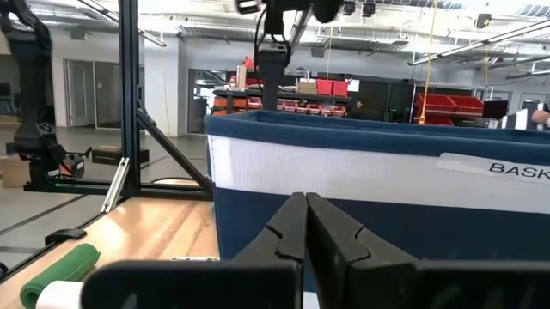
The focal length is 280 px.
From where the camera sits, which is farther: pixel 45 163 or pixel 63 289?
pixel 45 163

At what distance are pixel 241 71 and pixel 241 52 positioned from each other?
249.3 centimetres

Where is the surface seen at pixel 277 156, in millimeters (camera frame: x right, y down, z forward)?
(0, 1, 147)

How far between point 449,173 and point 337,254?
0.111 metres

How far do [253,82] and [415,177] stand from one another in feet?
8.818

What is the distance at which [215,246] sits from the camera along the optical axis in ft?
1.691

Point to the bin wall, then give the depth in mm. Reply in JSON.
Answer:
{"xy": [379, 172], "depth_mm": 145}

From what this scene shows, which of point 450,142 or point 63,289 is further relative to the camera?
point 63,289

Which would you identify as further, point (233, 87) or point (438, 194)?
point (233, 87)

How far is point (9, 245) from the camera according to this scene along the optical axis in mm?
1892

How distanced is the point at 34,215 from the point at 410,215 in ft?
10.250

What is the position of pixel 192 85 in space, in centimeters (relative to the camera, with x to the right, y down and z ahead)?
(-150.7, -126.5, 501.2)

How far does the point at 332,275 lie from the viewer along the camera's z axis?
69 mm

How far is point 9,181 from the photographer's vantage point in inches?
118.45

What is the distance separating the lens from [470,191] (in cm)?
14.6

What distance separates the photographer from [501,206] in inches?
5.83

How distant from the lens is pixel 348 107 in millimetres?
2189

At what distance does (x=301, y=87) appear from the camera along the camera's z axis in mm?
2133
